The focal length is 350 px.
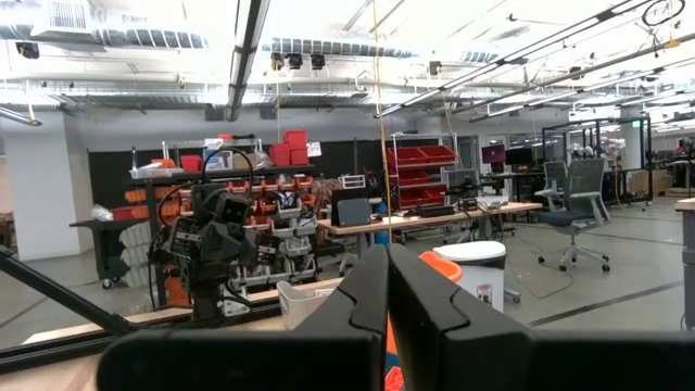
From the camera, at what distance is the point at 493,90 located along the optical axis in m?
5.303

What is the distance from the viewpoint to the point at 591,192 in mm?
3451

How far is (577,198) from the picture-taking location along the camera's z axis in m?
3.455

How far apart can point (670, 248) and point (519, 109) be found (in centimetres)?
275.2

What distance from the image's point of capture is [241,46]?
3.361 meters

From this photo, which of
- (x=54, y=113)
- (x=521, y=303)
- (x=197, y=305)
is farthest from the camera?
(x=54, y=113)

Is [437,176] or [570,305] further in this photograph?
[437,176]

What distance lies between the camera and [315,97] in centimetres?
514.5

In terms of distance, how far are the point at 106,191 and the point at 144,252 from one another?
71.69 inches

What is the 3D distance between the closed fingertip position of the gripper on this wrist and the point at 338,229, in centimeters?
228.8

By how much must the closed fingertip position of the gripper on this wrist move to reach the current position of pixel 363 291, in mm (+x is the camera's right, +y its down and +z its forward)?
(-8, 1, -37)

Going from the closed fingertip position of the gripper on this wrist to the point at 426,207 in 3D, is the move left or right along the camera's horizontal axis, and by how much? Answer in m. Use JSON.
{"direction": "right", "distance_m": 0.591}

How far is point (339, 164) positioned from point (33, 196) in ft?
13.386

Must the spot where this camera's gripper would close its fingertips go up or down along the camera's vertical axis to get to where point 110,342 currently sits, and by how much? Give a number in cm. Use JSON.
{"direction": "down", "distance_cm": 24.6}

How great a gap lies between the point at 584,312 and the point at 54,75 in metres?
5.662

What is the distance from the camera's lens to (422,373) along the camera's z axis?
2.69 inches

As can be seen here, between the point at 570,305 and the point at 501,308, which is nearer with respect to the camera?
the point at 501,308

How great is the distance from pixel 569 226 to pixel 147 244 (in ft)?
12.226

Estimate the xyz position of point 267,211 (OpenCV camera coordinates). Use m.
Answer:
(-0.538, 0.088, 2.329)

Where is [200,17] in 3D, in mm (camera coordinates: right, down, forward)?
(-1441, -1747, 3378)

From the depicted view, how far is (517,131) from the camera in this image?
5.590 metres

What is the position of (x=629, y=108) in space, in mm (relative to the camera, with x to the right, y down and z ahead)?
(4486, -1438, 5555)

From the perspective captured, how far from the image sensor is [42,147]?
458.5 cm

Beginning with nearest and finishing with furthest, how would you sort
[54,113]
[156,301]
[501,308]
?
[501,308] → [156,301] → [54,113]

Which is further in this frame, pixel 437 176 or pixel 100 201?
pixel 437 176

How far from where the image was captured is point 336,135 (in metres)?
5.394

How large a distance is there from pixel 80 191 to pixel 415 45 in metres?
4.749
